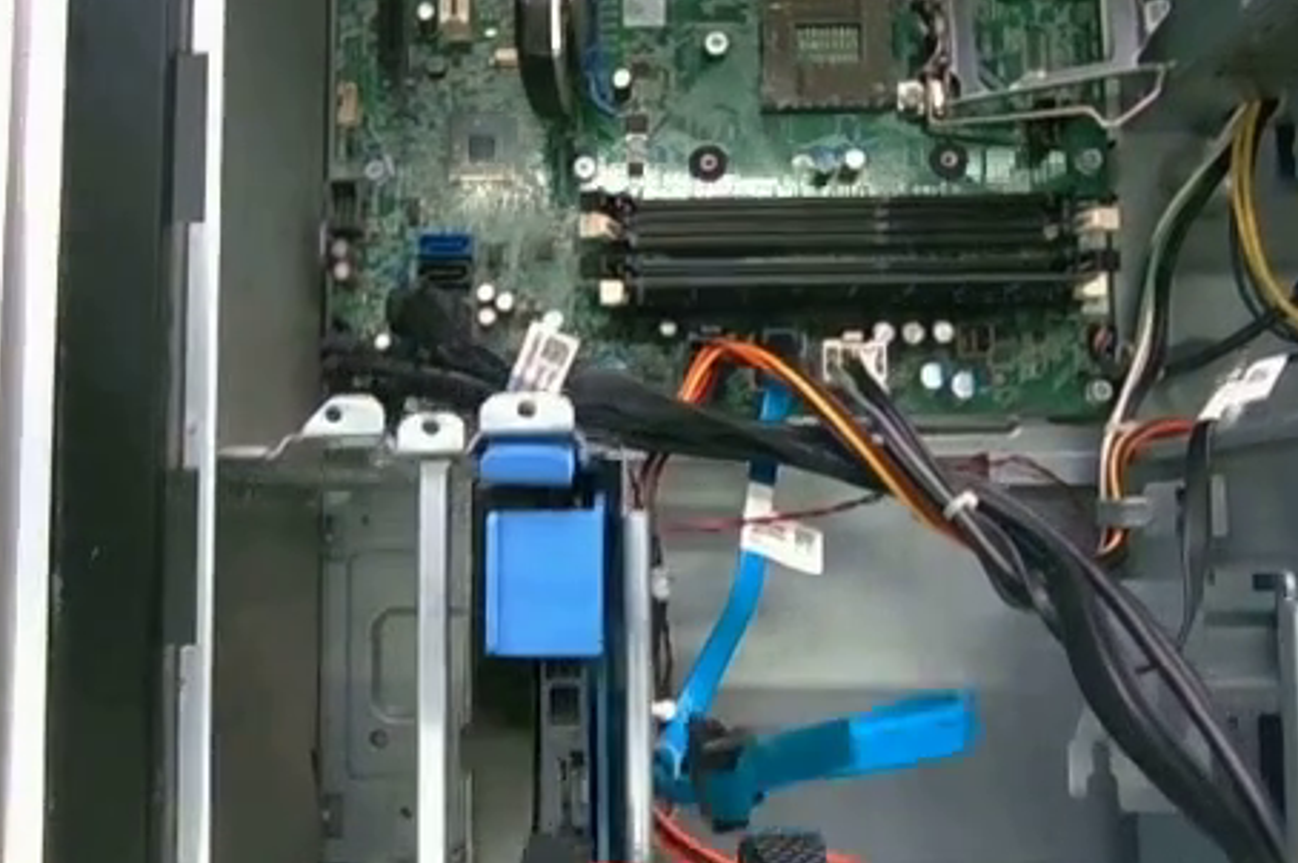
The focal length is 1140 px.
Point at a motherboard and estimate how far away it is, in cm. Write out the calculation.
Position in the image: (684, 7)
Endpoints: (335, 85), (1102, 85)
Span in pixels = 1102 - 335 = 767 px
True span: about 23.4 cm
Distance from the camera = focal length * true span / span in pixels = 1140 * 23.4 / 767 = 34.8 cm
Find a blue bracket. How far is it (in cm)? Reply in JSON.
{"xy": [733, 772], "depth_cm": 25.0}
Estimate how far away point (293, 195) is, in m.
0.32
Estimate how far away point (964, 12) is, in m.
0.35
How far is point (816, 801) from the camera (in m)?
0.36
